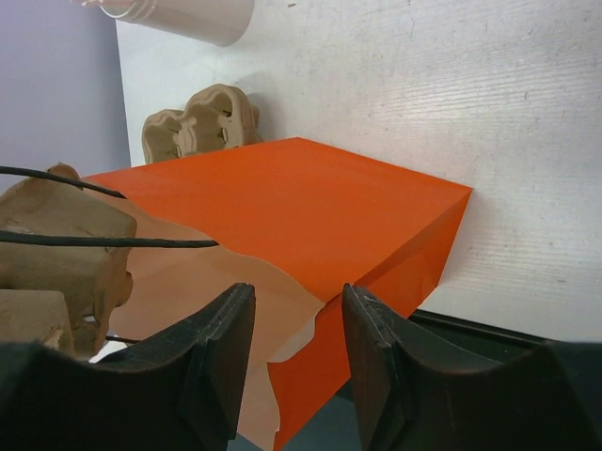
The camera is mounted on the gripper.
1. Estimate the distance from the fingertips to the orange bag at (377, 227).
Something like 0.109 m.
